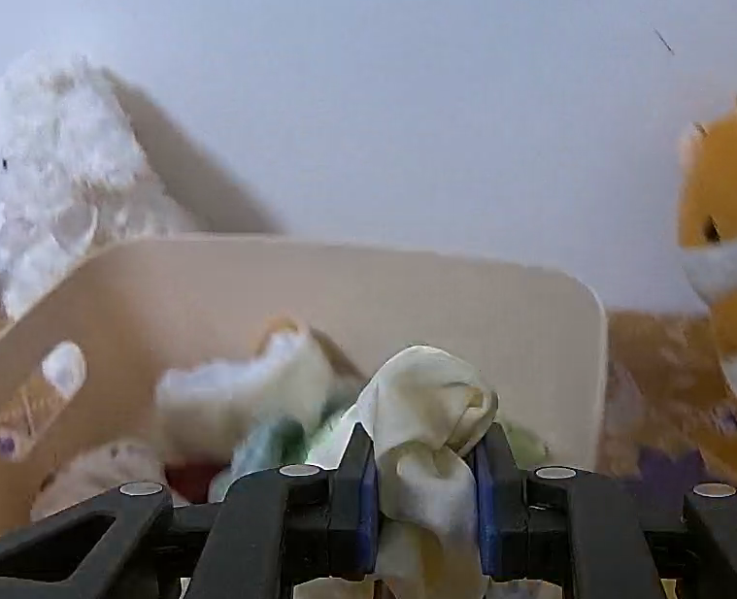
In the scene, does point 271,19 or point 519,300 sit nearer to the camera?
point 519,300

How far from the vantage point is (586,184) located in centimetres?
41.3

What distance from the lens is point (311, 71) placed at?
1.400 ft

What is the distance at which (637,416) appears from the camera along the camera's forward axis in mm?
387

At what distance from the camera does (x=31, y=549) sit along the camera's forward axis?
0.252ft

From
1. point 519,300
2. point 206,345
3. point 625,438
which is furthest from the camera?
point 206,345

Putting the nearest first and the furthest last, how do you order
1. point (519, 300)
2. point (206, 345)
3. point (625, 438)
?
1. point (519, 300)
2. point (625, 438)
3. point (206, 345)

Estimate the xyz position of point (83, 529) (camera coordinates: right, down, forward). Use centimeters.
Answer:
(-3.6, 2.8, 8.2)

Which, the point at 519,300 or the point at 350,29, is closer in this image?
the point at 519,300

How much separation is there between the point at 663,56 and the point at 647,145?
0.054 meters

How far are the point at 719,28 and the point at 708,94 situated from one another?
0.039 meters

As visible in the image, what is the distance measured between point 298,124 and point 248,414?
0.190m

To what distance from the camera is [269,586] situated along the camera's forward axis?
0.234 ft

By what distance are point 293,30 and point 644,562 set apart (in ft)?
1.301

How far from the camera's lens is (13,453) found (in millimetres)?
357

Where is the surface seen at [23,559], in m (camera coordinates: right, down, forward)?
(-0.041, 0.031, 0.076)

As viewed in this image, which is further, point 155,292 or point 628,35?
point 155,292

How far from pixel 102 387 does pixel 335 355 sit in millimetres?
144

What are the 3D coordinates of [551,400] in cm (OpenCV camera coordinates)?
(8.8, 4.9, 34.3)

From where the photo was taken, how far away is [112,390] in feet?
1.378

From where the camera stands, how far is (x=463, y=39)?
0.384 metres

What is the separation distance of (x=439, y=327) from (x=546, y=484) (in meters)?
0.262

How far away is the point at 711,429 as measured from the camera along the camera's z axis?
367 mm
